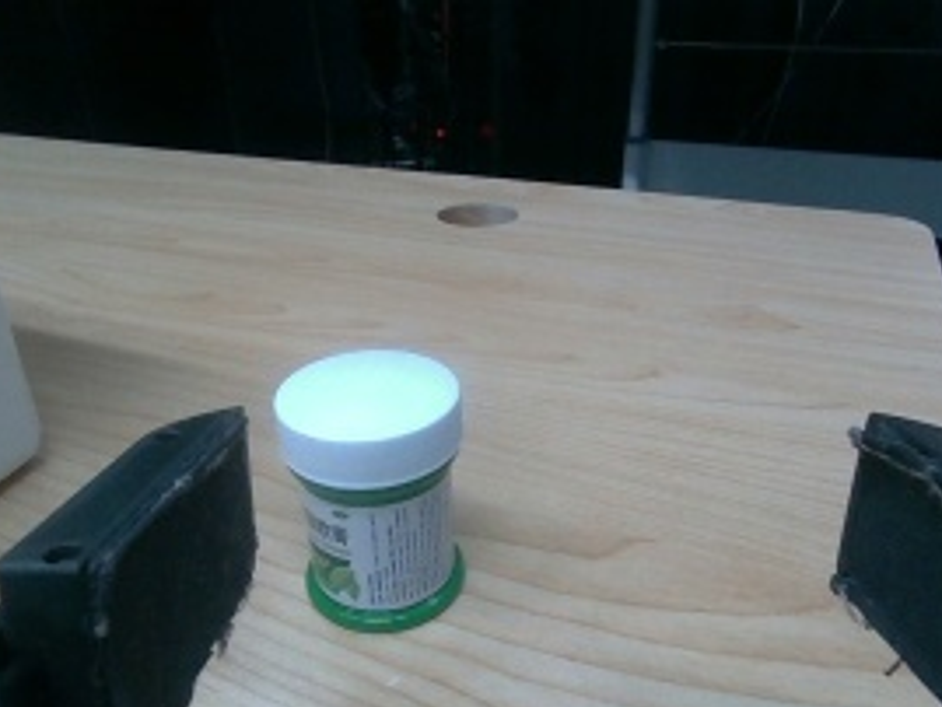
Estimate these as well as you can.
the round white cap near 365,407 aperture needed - 4 centimetres
